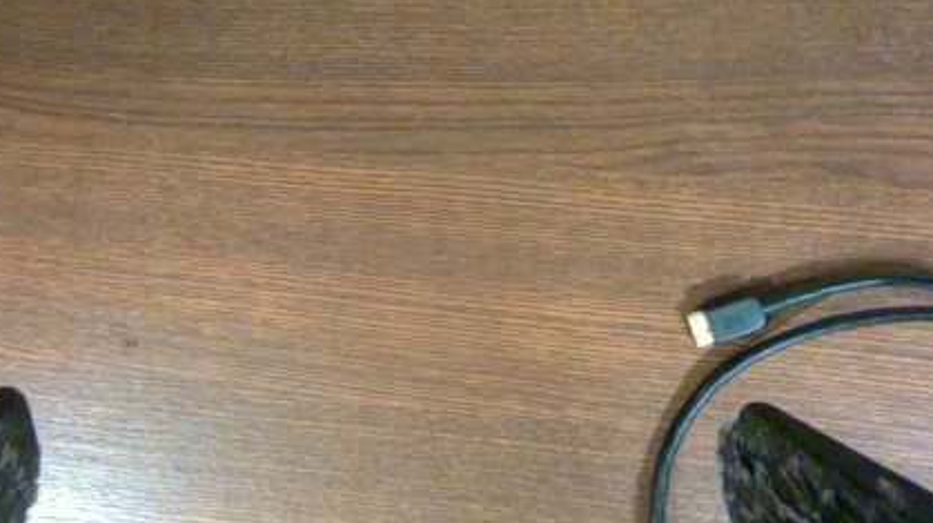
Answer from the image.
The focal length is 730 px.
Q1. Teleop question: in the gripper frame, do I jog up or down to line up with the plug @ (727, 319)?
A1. down

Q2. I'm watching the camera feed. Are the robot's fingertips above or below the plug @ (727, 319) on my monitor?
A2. below

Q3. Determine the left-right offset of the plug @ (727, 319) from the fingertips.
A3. right 12.4 cm

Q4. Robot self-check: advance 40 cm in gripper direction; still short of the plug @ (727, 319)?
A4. no

